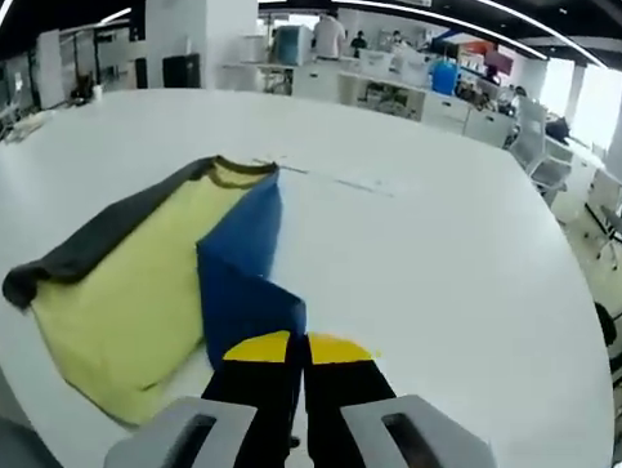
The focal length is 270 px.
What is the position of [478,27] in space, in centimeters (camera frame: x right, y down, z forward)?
(444.1, -515.3, 449.4)

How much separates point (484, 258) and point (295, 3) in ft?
24.68

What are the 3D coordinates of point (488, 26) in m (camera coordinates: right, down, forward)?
(4.590, -5.037, 4.216)

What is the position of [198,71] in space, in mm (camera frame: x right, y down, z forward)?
(-1161, -1679, 2304)

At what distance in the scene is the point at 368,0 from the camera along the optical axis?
477.5 cm

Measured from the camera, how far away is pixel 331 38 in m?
3.38

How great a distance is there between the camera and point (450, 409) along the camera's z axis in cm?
18.9

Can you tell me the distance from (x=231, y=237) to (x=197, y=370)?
0.16 m

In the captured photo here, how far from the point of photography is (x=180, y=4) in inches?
73.38

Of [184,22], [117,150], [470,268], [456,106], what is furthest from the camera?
[184,22]

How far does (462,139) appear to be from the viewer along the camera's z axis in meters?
0.81

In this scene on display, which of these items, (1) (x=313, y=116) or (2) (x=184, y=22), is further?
(2) (x=184, y=22)

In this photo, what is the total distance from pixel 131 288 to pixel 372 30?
7.99 metres

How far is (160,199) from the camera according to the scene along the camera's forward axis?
0.39 meters

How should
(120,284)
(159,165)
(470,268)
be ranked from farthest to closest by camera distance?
1. (159,165)
2. (470,268)
3. (120,284)

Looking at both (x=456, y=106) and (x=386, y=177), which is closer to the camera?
(x=386, y=177)

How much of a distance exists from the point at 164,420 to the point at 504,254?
1.540ft

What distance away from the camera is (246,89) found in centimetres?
301.7

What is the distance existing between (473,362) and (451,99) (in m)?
2.19

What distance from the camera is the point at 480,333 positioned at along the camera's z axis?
25.5cm

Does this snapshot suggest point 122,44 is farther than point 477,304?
Yes

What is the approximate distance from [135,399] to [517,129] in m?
2.62

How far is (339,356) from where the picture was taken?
88 millimetres
